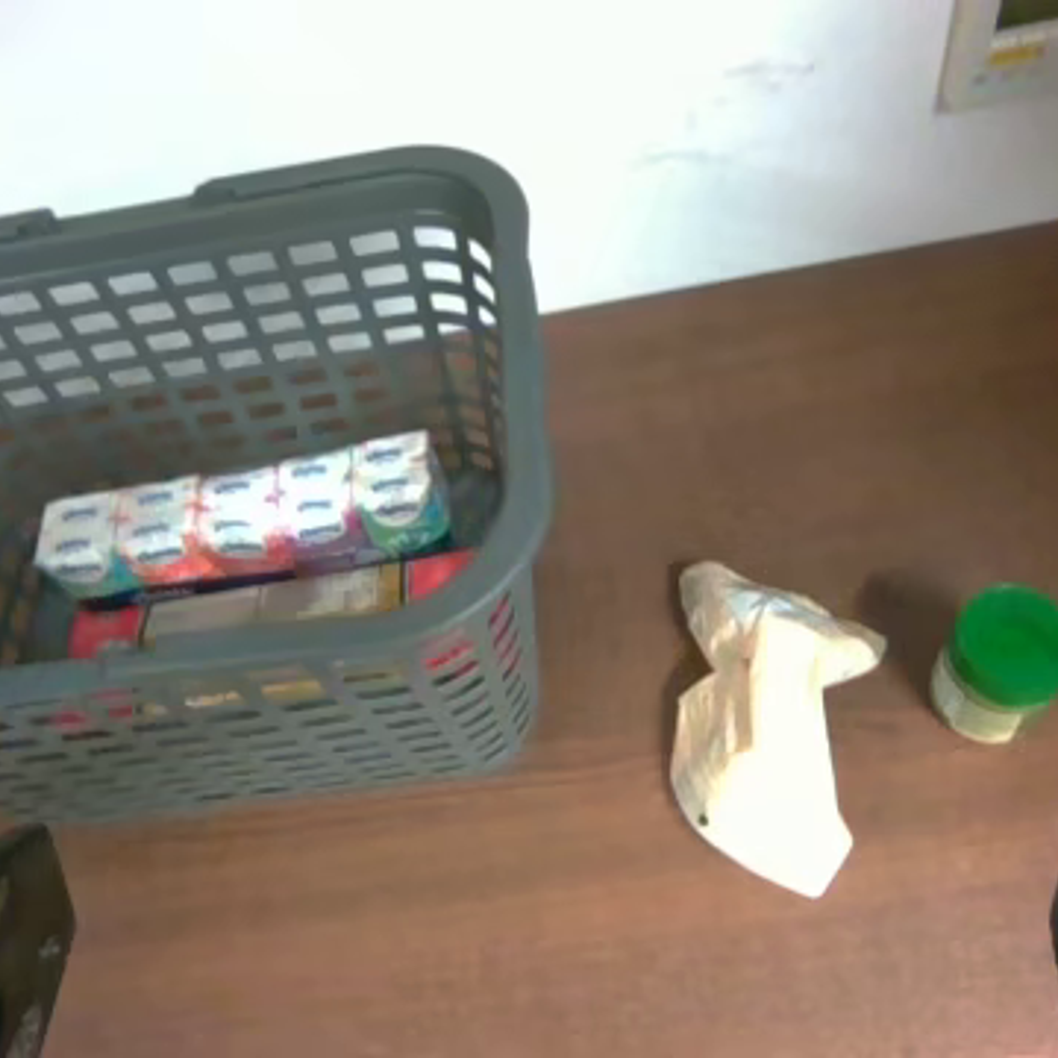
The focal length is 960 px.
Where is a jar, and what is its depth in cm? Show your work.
Pixel: (1012, 650)
Edge pixels: (970, 735), (1041, 593)
Apparent size = sqrt((1041 - 970)**2 + (735 - 593)**2) = 159 px
Actual size ~ 9.4 cm
Depth = focal length * actual size / apparent size = 960 * 9.4 / 159 = 56.8 cm
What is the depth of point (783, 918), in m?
0.54
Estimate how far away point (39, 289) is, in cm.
54.4
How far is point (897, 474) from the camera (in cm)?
69.6
